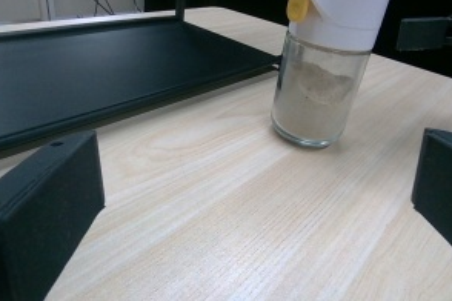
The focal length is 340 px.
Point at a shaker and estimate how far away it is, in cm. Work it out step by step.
Pixel: (326, 54)
Opposite edges: (284, 45), (366, 63)
Span in the image = √((366 - 284)² + (63 - 45)²) = 84 px
True span ≈ 5.8 cm
Depth = focal length × true span / span in the image = 340 × 5.8 / 84 = 23.5 cm
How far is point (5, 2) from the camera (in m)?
1.377
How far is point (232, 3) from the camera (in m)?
1.472
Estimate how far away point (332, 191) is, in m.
0.226
